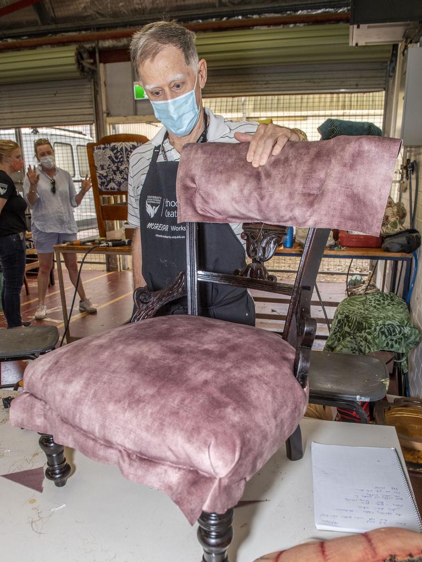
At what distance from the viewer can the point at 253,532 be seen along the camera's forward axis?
91cm

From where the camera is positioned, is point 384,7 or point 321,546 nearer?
point 321,546

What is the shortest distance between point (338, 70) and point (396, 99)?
126 cm

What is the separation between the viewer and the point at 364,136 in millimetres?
885

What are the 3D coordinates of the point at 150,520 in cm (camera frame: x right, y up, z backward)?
(-14, -56, -95)

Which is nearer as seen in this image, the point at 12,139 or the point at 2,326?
the point at 2,326

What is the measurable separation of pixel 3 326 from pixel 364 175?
3502 mm

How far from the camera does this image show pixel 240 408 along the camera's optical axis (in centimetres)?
70

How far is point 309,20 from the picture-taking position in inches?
174

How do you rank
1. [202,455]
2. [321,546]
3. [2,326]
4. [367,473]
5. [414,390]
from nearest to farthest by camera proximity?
1. [202,455]
2. [321,546]
3. [367,473]
4. [414,390]
5. [2,326]

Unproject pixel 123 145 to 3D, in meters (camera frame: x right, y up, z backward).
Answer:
(-0.59, 0.92, -2.77)

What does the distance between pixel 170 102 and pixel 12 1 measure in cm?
435

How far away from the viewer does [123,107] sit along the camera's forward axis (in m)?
5.50

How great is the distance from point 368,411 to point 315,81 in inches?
173

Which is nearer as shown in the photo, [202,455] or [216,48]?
[202,455]

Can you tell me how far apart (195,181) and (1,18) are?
5668 millimetres

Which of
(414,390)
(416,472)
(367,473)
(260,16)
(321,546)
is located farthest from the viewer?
(260,16)

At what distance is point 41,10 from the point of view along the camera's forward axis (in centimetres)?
498

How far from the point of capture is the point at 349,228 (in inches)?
36.1

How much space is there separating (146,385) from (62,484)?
514 millimetres

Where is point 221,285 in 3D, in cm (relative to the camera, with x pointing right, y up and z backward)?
(4, -1, -139)

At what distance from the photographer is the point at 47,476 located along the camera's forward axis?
1046 mm

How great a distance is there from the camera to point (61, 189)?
12.5 feet
